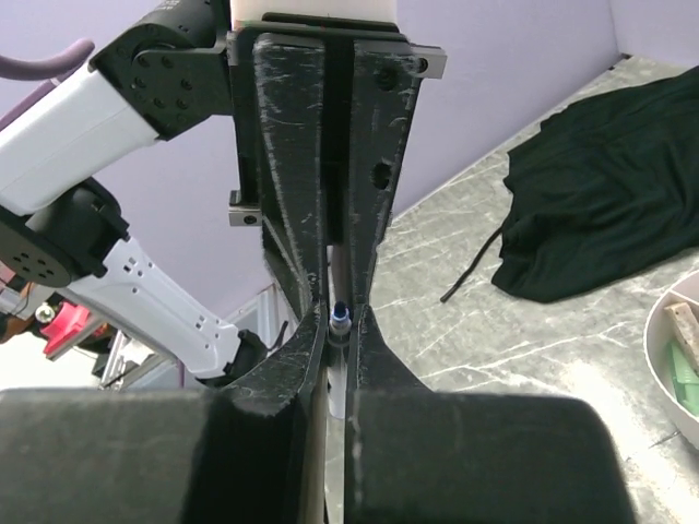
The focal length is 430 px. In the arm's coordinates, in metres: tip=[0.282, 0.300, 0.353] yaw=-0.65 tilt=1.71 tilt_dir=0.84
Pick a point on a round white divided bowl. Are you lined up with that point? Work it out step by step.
Round white divided bowl: at (659, 333)
Going straight down, the gripper lands: below the picture
Offset right in the picture ≈ 0.120 m
Offset up in the picture ≈ 0.114 m
Picture right, in the arm's axes = (cos(yaw), sin(yaw)) = (cos(-0.65), sin(-0.65)) = (0.796, -0.605)
Picture up, in the arm's axes = (-sin(yaw), cos(yaw)) = (0.605, 0.796)
Move = offset right × picture right + offset up × picture up = 0.120 × (0.796, -0.605) + 0.114 × (0.605, 0.796) = (0.164, 0.018) m
Goal = tip + move = (0.282, 0.300) + (0.164, 0.018) = (0.446, 0.318) m
Length of the move = √(0.164² + 0.018²) = 0.165 m
Lined up (within 0.02 m)? 0.165 ≥ 0.02, so no
